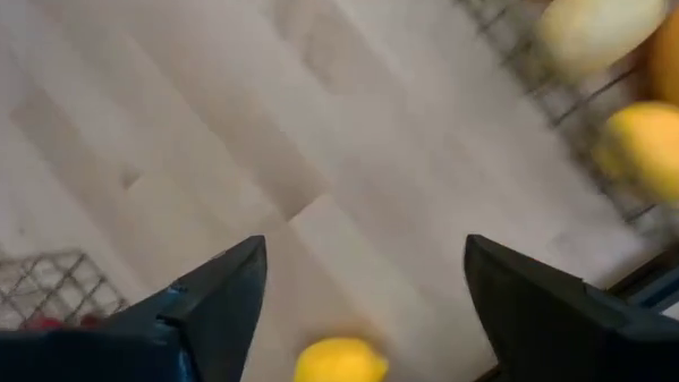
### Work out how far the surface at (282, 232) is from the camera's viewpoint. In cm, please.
Around 30.0cm

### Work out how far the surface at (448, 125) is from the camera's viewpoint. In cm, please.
Around 27.1cm

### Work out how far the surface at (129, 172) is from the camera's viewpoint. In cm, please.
Around 32.4cm

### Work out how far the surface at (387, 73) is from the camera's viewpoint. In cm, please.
Around 27.6cm

